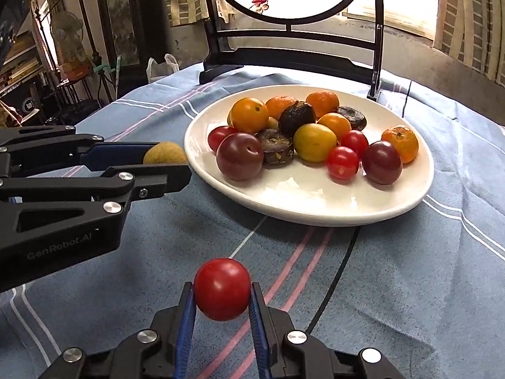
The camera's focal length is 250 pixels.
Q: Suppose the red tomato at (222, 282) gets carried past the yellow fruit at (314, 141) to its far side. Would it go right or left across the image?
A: right
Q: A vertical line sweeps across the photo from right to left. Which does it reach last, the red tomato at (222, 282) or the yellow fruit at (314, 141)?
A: the red tomato
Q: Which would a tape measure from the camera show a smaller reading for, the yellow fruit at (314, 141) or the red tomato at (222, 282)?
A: the red tomato
